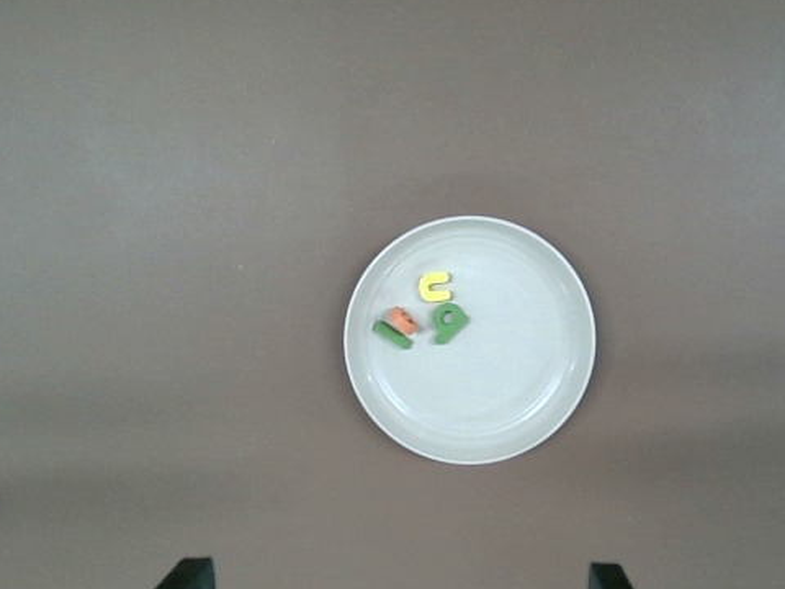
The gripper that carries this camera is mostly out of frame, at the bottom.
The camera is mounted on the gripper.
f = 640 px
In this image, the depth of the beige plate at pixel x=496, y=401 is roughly 525 millimeters.
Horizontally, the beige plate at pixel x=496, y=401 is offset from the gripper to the right.
